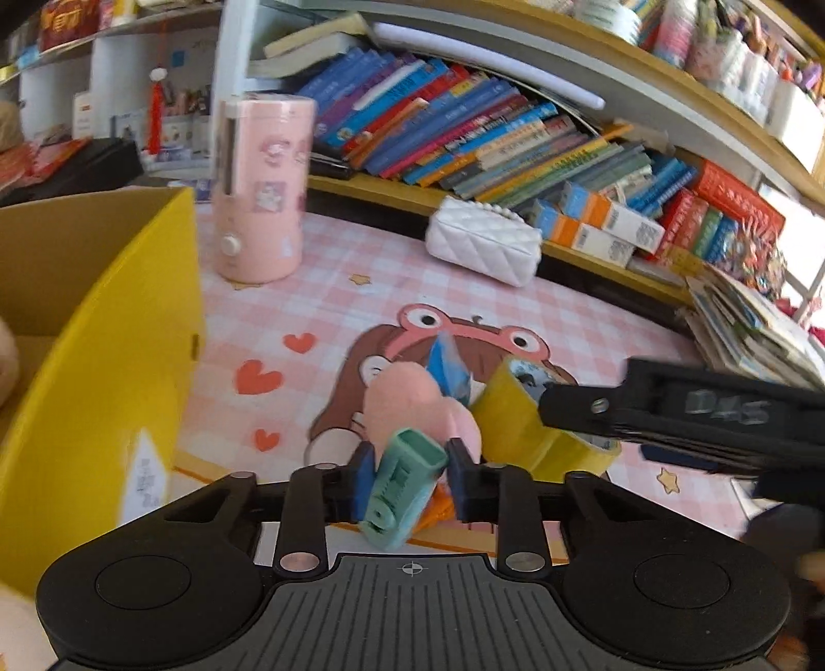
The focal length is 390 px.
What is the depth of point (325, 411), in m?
0.231
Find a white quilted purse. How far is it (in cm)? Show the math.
Pixel: (482, 243)
Endpoints: (429, 217), (540, 259)
Span in the image = sqrt((540 - 429)^2 + (259 - 217)^2) = 119 px
Physical span: about 12.2 cm
Depth = focal length * physical span / span in the image = 390 * 12.2 / 119 = 40.0 cm
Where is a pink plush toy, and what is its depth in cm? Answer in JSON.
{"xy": [413, 408], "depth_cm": 17.8}
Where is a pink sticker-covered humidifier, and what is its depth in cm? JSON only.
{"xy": [261, 191], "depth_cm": 26.0}
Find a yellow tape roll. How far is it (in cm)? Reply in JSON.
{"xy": [521, 429], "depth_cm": 18.8}
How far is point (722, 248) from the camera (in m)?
0.437
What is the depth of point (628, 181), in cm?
43.1
